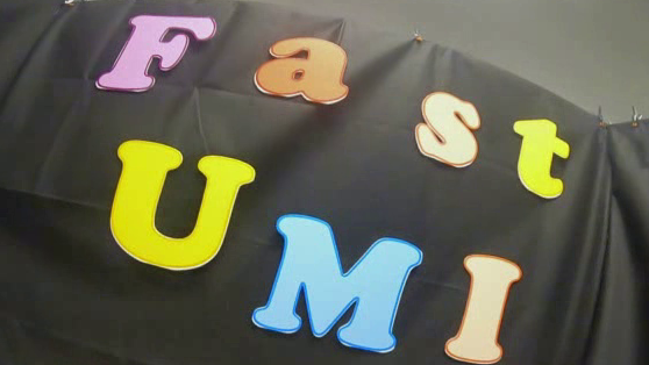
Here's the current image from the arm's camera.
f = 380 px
How far is the surface at x=453, y=278 from me, looking through this camera (mm)? Reply in plain English. Answer: I'd say 838 mm.
How far is the surface at x=225, y=208 located from the surface at x=368, y=200 (mm)? Reply in plain English. Answer: Straight line: 326 mm.
What is the depth value of the surface at x=368, y=200 (mm)? Reply in plain English. Answer: Its depth is about 868 mm.
Along the viewing direction, how far away is the surface at x=275, y=274 (mm)? Reply in plain English. Answer: Close to 804 mm.
Let me check the distance from the surface at x=352, y=111 to the surface at x=275, y=274. [mm] Reply in plain English. Answer: Roughly 491 mm.
